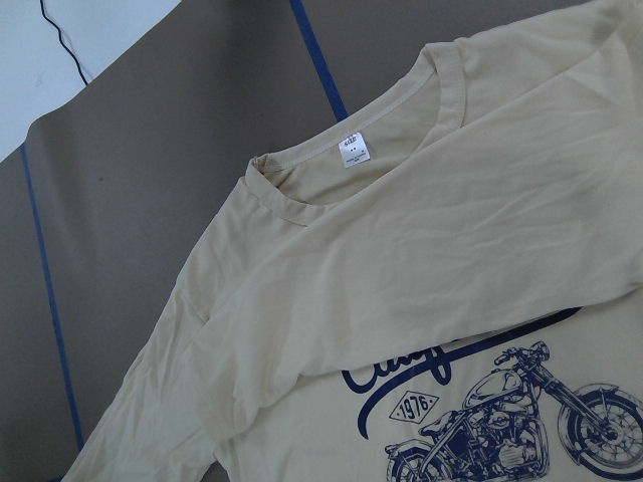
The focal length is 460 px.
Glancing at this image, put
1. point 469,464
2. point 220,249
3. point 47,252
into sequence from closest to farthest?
point 469,464, point 220,249, point 47,252

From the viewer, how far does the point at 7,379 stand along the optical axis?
560 mm

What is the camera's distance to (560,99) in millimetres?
299

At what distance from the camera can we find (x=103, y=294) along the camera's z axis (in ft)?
1.612

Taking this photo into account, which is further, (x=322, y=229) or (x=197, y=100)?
(x=197, y=100)

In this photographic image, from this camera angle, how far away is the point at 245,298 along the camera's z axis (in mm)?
400

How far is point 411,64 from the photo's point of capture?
1.152 feet

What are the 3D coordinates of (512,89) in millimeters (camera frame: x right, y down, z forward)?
(130, -102, 315)

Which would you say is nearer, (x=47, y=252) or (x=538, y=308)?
(x=538, y=308)

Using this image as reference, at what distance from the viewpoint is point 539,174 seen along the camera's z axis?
0.300 metres

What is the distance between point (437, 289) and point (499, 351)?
0.056m

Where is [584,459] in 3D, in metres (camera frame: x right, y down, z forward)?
(0.158, 0.133, 0.278)

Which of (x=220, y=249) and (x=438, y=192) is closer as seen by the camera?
(x=438, y=192)

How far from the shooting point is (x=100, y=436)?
46.9cm

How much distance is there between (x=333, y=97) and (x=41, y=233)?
397 millimetres

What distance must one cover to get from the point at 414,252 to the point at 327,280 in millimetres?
72

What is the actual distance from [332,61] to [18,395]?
0.522 meters

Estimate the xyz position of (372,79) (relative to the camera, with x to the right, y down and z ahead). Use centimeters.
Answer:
(4.0, -12.6, 36.5)

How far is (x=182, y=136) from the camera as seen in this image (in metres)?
0.456

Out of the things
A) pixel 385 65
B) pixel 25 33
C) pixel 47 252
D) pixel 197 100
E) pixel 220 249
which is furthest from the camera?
pixel 25 33

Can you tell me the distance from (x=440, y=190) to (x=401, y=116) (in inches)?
2.61

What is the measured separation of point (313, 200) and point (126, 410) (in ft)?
0.939

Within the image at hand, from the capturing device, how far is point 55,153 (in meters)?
0.551
